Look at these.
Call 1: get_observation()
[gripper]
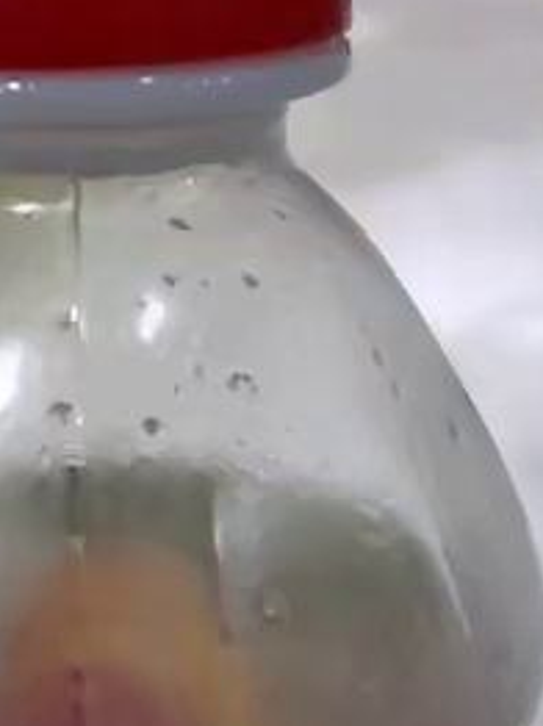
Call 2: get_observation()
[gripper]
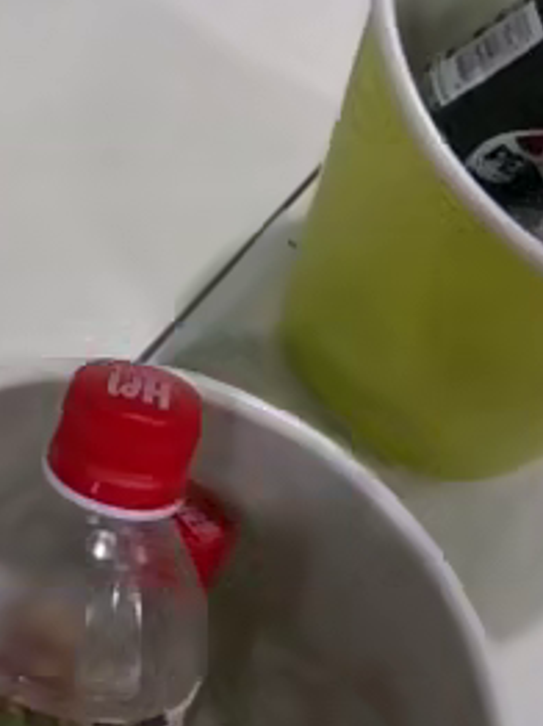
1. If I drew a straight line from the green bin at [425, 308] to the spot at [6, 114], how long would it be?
About 0.272 meters
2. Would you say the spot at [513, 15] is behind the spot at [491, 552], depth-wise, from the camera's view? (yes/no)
No
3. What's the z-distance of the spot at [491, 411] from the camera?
About 0.436 meters
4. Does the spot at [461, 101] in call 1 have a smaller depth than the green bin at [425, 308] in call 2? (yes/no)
No
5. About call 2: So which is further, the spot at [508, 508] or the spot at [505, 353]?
The spot at [508, 508]
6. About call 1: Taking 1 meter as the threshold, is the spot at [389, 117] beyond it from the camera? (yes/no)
No
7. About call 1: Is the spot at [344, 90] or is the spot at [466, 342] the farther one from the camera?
The spot at [344, 90]
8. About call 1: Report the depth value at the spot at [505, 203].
About 0.508 meters
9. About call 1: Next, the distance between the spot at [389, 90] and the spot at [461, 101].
About 0.038 meters
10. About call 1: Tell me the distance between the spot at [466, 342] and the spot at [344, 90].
About 0.243 meters
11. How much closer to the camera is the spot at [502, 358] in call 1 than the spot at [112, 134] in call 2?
0.164 meters
